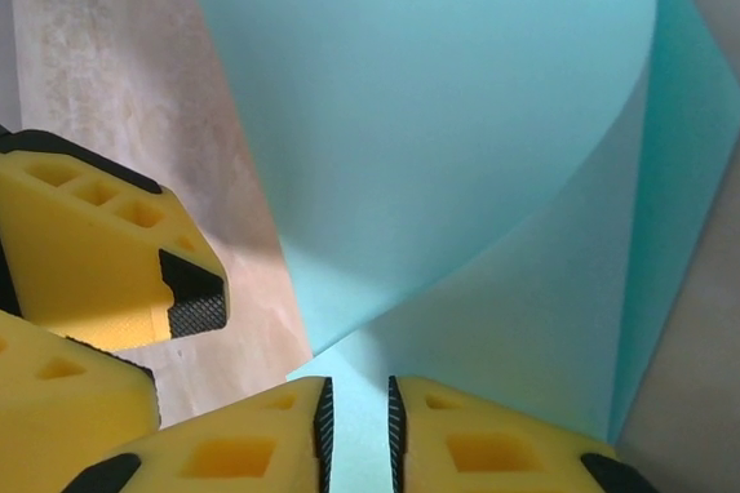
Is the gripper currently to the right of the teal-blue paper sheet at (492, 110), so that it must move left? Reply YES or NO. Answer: NO
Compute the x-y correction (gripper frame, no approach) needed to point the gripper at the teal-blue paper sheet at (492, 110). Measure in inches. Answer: right 0.8 in; up 2.0 in
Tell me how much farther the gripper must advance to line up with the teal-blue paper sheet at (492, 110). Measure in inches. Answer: 0.4 in
